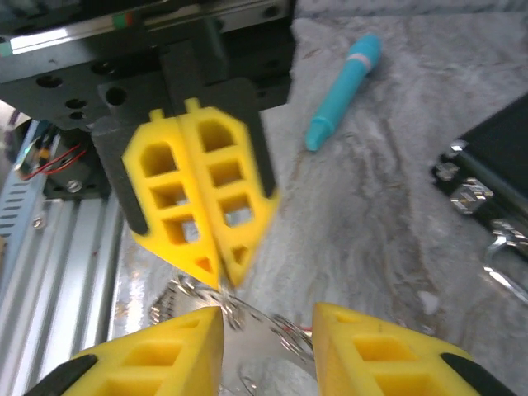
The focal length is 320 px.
Measured only along the gripper's pointing direction, how far away from the fingertips is the black case at (481,172) (centimeters)? Leave out the unit.

22.6

Could you work out how far sideways the hand has to go to line up with the black case at (481,172) (centimeters)? Leave out the unit. Count right as positive.

21.3

